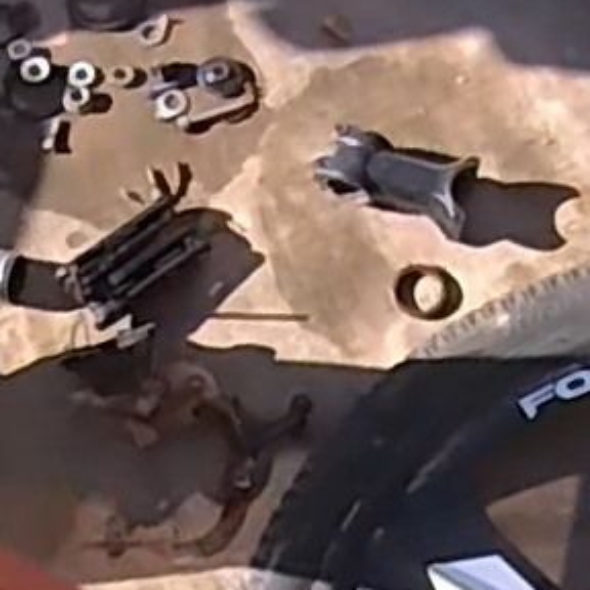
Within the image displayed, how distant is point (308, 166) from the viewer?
2.594ft

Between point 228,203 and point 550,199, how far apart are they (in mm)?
210

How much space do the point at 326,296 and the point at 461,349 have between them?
108 millimetres

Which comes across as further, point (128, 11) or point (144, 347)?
point (128, 11)

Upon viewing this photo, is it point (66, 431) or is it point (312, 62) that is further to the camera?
point (312, 62)

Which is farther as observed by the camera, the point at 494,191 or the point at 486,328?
the point at 494,191

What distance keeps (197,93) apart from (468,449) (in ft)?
0.98

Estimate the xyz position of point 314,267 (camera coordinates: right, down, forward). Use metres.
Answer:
(0.012, -0.018, 0.776)

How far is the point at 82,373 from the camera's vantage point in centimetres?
74.8

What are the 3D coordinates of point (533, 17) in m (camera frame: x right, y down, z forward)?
(0.163, -0.190, 0.812)

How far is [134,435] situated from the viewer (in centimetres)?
73.6

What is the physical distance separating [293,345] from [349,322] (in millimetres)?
37

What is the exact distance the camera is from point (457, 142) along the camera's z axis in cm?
80.7

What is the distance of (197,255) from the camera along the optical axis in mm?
762

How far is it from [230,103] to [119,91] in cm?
7.4

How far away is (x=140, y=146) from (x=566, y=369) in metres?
0.31

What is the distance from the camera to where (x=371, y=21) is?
0.82m

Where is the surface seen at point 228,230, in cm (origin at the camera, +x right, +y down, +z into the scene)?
(-4.2, -4.1, 77.4)

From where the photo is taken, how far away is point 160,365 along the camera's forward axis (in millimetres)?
743

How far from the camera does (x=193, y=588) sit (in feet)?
2.35

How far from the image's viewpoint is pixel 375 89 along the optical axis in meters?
0.82
